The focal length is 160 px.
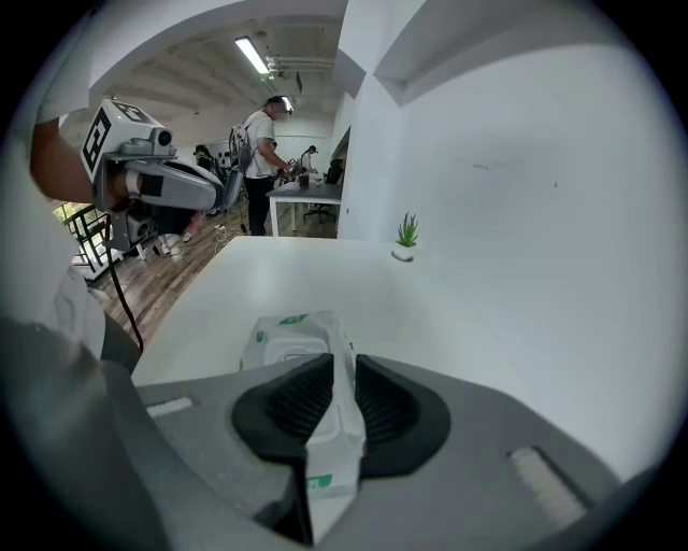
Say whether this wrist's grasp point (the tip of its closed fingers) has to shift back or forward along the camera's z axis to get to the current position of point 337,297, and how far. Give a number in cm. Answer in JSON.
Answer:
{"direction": "forward", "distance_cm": 19.2}

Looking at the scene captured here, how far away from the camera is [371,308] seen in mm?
284

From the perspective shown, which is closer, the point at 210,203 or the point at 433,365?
the point at 210,203

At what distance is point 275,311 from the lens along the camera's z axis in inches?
9.92

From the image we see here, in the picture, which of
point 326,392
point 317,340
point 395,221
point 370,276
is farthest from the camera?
point 395,221

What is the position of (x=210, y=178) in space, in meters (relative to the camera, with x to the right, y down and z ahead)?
(-0.133, -0.095, 0.119)

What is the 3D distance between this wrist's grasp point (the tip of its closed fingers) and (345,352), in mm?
74

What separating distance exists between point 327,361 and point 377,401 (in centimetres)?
4.1

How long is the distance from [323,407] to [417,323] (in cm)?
22.8

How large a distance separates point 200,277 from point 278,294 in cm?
20.2

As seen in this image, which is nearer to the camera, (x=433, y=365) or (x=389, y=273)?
(x=433, y=365)

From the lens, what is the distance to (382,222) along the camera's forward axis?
88.0cm

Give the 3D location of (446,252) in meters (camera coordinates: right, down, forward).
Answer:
(0.281, -0.059, 0.400)

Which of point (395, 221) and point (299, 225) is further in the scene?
point (299, 225)

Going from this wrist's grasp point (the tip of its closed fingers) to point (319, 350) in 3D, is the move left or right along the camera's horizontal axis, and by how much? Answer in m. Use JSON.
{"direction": "left", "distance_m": 0.020}

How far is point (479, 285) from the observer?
292 mm

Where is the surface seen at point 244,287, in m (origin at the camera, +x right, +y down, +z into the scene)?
(-0.195, 0.027, 0.286)

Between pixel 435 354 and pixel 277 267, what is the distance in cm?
35.2

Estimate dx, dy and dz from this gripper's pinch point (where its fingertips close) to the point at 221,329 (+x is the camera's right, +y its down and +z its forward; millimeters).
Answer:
(-181, 33, 99)

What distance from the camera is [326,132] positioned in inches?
173.74

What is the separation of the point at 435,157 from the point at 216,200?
588mm

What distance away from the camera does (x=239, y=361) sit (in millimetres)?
175

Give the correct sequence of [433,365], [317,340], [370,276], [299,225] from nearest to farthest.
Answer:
[317,340] < [433,365] < [370,276] < [299,225]

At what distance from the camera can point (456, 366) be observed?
198 mm

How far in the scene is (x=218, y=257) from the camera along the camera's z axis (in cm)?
35.6

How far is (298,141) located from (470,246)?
6.52 meters

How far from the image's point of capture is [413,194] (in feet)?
1.84
